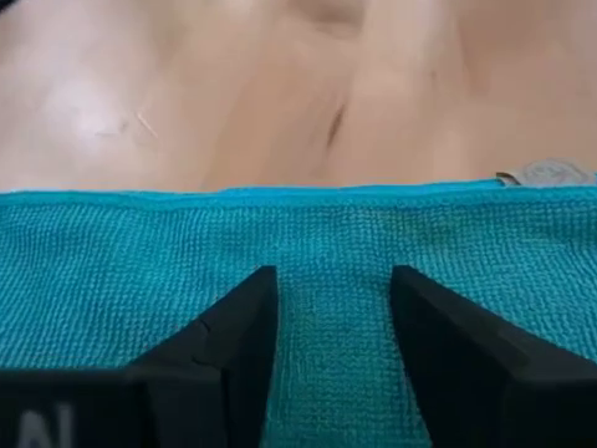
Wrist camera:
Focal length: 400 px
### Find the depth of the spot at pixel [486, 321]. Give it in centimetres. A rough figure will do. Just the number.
7

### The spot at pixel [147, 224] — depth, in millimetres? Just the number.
125

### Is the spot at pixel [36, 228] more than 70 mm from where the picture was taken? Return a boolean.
true

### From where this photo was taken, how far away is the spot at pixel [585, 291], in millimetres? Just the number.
109

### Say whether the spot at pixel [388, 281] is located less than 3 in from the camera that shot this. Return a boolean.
false

